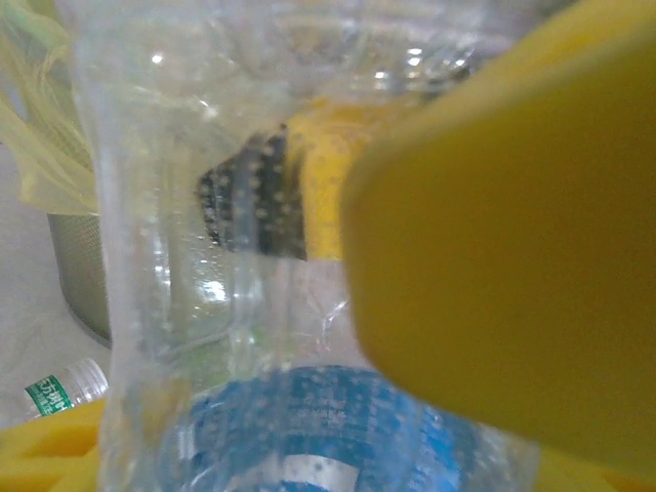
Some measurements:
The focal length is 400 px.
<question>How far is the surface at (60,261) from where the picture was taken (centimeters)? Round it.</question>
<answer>33 centimeters</answer>
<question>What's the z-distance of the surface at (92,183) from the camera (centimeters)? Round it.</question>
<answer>21 centimeters</answer>
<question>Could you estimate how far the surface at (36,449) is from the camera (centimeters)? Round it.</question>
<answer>6 centimeters</answer>
